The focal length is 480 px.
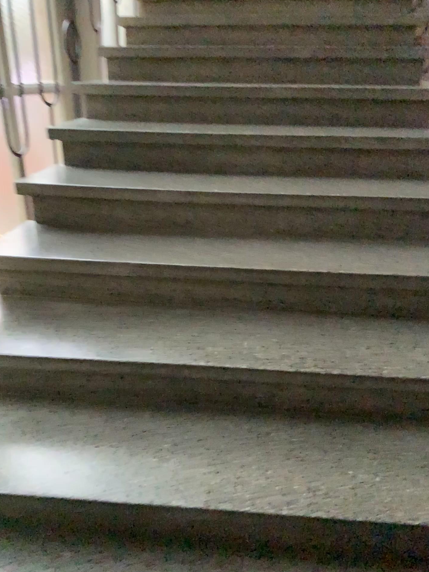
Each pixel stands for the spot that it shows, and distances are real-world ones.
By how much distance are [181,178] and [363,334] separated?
862 millimetres

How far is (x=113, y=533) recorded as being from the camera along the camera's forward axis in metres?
1.13

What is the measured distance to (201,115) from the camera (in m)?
2.22

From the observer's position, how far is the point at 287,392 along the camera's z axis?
4.25ft

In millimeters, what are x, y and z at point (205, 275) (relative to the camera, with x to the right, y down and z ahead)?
(-27, -33, 1502)

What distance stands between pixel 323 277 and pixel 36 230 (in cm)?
104

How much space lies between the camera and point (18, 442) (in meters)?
1.20

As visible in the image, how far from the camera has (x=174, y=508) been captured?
105 cm

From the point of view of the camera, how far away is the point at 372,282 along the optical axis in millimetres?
1438

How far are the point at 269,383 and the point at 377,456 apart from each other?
0.31 meters

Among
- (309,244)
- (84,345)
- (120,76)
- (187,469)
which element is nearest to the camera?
(187,469)

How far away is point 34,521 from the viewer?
3.77 feet

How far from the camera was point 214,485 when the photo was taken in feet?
3.55

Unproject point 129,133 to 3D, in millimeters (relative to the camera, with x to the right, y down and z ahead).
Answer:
(-378, -676, 2109)

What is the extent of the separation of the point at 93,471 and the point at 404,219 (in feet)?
4.23

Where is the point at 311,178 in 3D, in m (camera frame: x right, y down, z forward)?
(0.37, -0.41, 1.82)

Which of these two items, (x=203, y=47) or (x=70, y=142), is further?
(x=203, y=47)

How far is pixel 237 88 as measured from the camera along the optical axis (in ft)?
7.56

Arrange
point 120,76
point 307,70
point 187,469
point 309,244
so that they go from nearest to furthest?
point 187,469 → point 309,244 → point 307,70 → point 120,76

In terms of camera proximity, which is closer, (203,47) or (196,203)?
(196,203)

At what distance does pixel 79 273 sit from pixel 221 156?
802 mm

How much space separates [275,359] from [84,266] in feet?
2.22

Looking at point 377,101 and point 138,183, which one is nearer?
point 138,183
